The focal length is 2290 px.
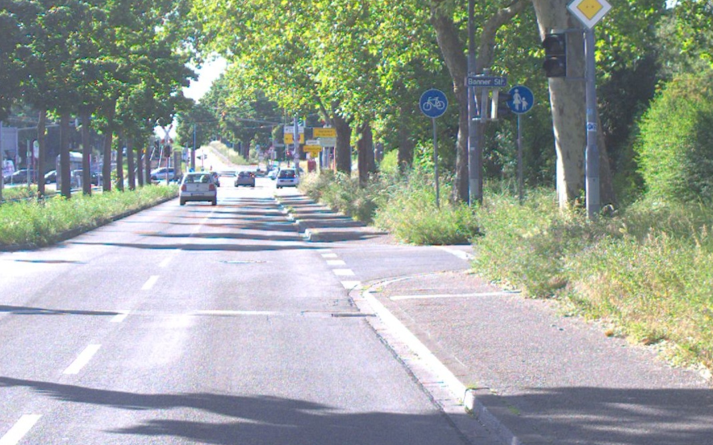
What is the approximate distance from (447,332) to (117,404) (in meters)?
5.53

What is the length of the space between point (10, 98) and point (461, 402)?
116 ft

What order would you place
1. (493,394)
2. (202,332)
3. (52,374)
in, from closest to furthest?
1. (493,394)
2. (52,374)
3. (202,332)

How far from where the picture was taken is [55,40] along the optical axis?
50.7 m

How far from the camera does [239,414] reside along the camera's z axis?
1402 centimetres

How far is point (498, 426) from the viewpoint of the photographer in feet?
44.7

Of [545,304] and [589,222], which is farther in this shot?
[589,222]

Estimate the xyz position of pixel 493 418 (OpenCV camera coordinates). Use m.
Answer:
(0.84, 1.19, 14.08)

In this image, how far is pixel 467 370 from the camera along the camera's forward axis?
16.4 meters

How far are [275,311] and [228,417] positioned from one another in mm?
10148

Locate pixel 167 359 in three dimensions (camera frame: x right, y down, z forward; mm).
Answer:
(-1499, 1082, 18125)

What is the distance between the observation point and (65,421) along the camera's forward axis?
44.7 ft

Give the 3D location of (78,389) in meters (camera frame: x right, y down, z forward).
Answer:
(-1.89, 1.13, 15.53)

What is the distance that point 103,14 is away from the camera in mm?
58477

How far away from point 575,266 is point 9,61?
87.2 feet

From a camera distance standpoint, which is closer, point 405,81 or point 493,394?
point 493,394

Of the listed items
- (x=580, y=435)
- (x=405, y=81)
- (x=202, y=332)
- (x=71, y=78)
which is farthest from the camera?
(x=405, y=81)

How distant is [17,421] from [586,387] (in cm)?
372

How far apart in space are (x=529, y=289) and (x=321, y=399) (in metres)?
10.6

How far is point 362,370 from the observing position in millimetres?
17082

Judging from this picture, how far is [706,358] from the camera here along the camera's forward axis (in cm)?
1627

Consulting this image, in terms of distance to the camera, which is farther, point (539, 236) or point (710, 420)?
point (539, 236)

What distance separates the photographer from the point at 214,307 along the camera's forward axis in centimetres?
2456
